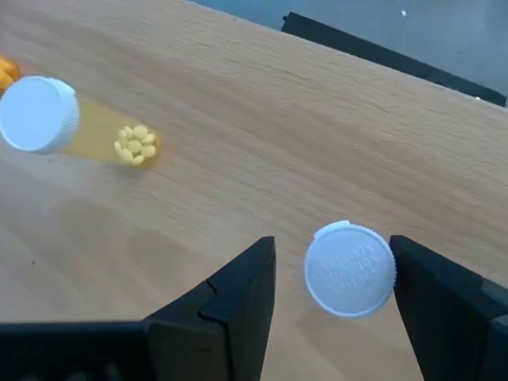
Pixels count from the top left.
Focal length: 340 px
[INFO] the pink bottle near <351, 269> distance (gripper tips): 0.014 metres
